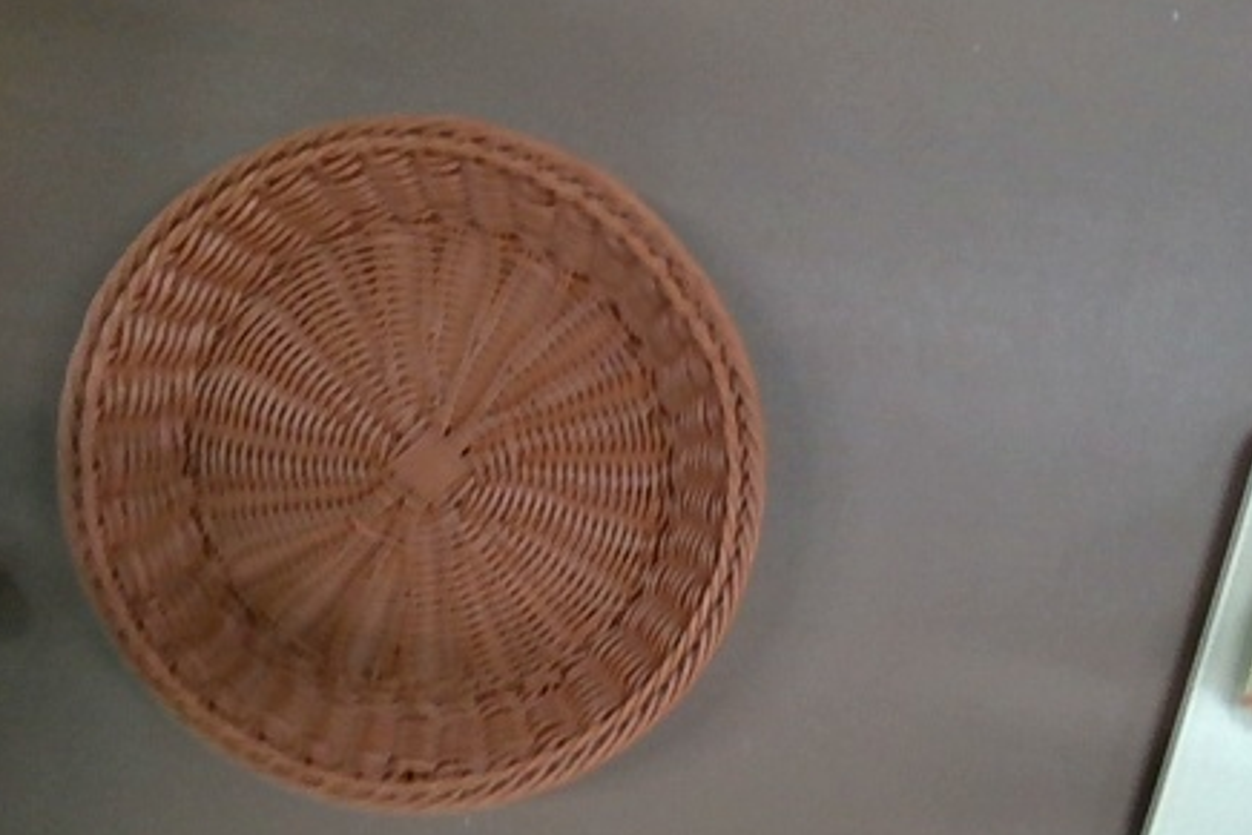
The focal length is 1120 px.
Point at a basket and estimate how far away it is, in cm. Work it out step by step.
Location: (412, 440)
Edges: (61, 464), (762, 464)
Size in the image = 762 - 61 = 701 px
Physical size ~ 29.1 cm
Depth = focal length * physical size / size in the image = 1120 * 29.1 / 701 = 46.5 cm
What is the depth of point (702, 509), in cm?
49.1
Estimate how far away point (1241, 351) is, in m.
0.534
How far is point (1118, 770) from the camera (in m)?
0.561
